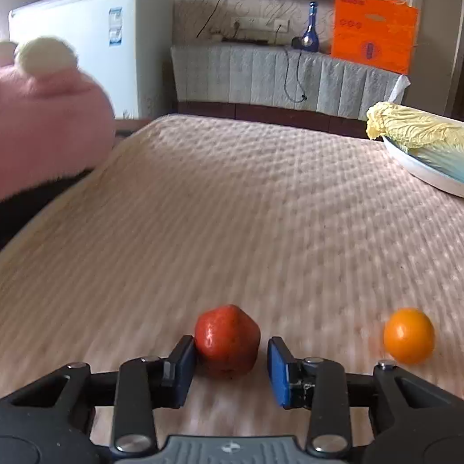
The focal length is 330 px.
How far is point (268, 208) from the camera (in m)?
0.285
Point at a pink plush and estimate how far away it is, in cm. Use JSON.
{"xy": [24, 122], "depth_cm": 21.8}
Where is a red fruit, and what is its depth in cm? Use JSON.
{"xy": [227, 342], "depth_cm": 13.8}
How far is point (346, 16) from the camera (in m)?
1.178
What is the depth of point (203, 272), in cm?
21.9
